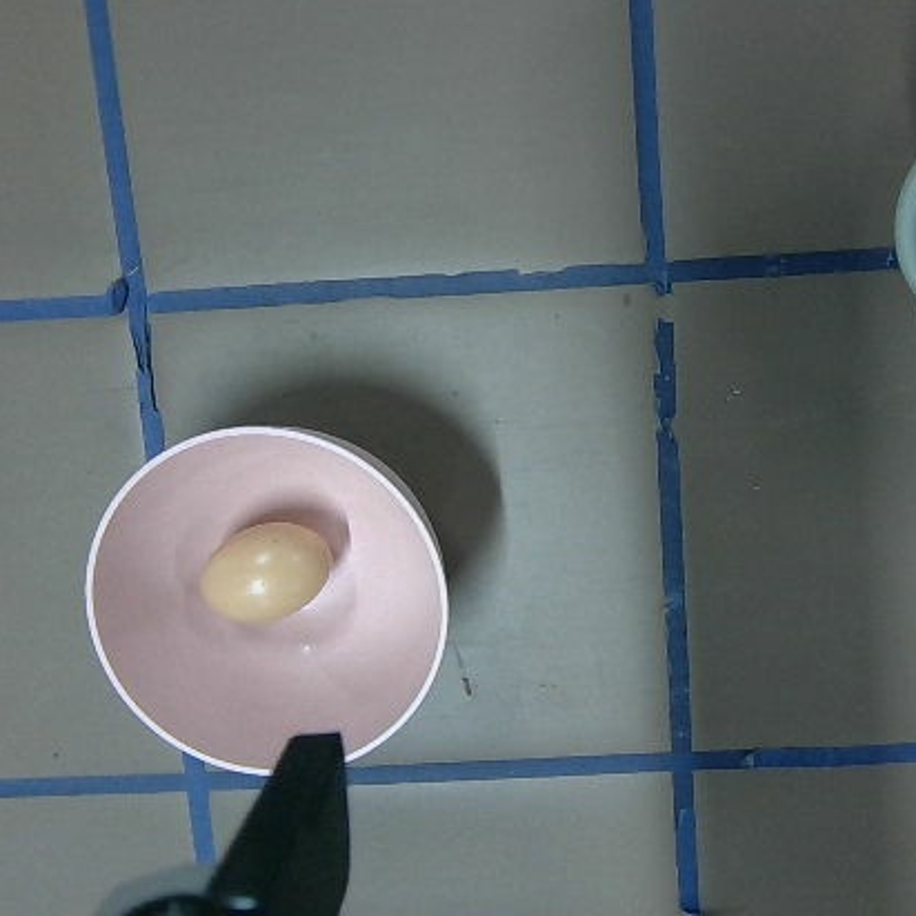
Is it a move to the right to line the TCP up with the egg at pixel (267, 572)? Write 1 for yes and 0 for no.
0

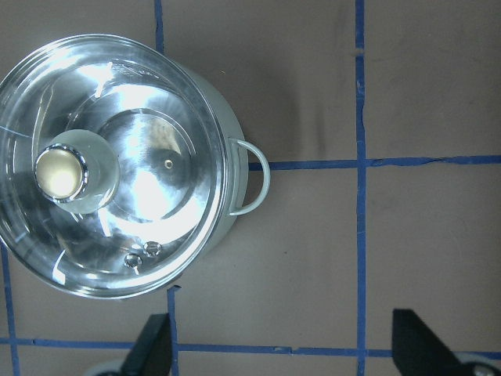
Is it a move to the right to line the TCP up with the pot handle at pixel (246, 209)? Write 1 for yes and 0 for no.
0

